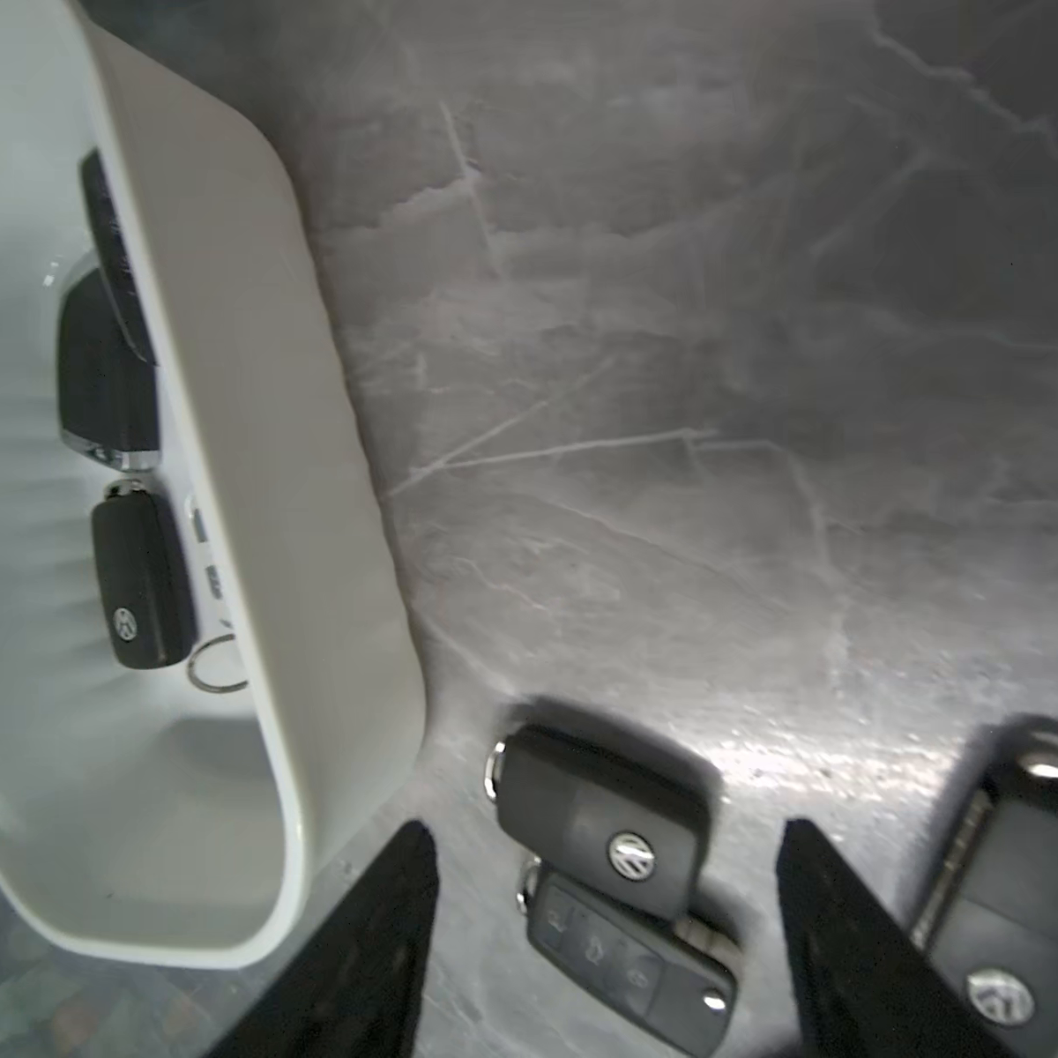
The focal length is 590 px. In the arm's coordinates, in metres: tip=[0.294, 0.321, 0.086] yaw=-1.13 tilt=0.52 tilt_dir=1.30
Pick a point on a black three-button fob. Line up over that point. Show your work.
Black three-button fob: pixel (624, 957)
Spot straight below the gripper: (694, 678)
Offset right in the picture ≈ -0.014 m
Offset up in the picture ≈ -0.073 m
Picture right, in the arm's axes = (cos(yaw), sin(yaw)) = (cos(-1.13), sin(-1.13)) = (0.427, -0.904)
Picture up, in the arm's axes = (-sin(yaw), cos(yaw)) = (0.904, 0.427)
Move = offset right · picture right + offset up · picture up = -0.014 · (0.427, -0.904) + (-0.073) · (0.904, 0.427) = (-0.072, -0.019) m
New position = tip + move = (0.294, 0.321) + (-0.072, -0.019) = (0.222, 0.302) m
Distance to move = √((-0.072)² + (-0.019)²) = 0.074 m
Lined up already (within 0.02 m)? 0.074 ≥ 0.02, so no
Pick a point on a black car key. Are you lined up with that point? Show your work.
Black car key: pixel (612, 824)
Spot straight below the gripper: (694, 678)
Offset right in the picture ≈ -0.018 m
Offset up in the picture ≈ -0.037 m
Picture right, in the arm's axes = (cos(yaw), sin(yaw)) = (cos(-1.13), sin(-1.13)) = (0.427, -0.904)
Picture up, in the arm's axes = (-sin(yaw), cos(yaw)) = (0.904, 0.427)
Move = offset right · picture right + offset up · picture up = -0.018 · (0.427, -0.904) + (-0.037) · (0.904, 0.427) = (-0.041, 0.000) m
New position = tip + move = (0.294, 0.321) + (-0.041, 0.000) = (0.253, 0.321) m
Distance to move = √((-0.041)² + 0.000²) = 0.041 m
Lined up (within 0.02 m)? 0.041 ≥ 0.02, so no
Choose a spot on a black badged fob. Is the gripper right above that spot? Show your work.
Black badged fob: pixel (136, 545)
Spot straight below the gripper: (694, 678)
Offset right in the picture ≈ -0.207 m
Offset up in the picture ≈ 0.023 m
Picture right, in the arm's axes = (cos(yaw), sin(yaw)) = (cos(-1.13), sin(-1.13)) = (0.427, -0.904)
Picture up, in the arm's axes = (-sin(yaw), cos(yaw)) = (0.904, 0.427)
Move = offset right · picture right + offset up · picture up = -0.207 · (0.427, -0.904) + 0.023 · (0.904, 0.427) = (-0.068, 0.197) m
New position = tip + move = (0.294, 0.321) + (-0.068, 0.197) = (0.226, 0.518) m
Distance to move = √((-0.068)² + 0.197²) = 0.208 m
Lined up (within 0.02 m)? 0.208 ≥ 0.02, so no
